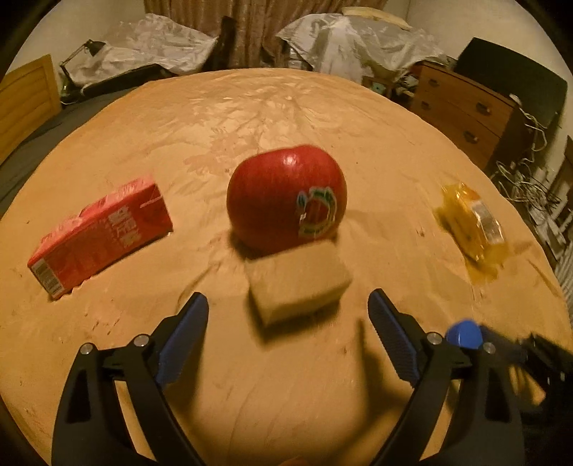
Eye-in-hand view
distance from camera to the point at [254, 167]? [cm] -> 12.4
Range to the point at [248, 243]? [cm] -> 14.3
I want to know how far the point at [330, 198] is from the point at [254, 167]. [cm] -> 4.8
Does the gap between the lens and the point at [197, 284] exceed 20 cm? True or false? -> false
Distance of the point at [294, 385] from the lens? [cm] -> 10.1
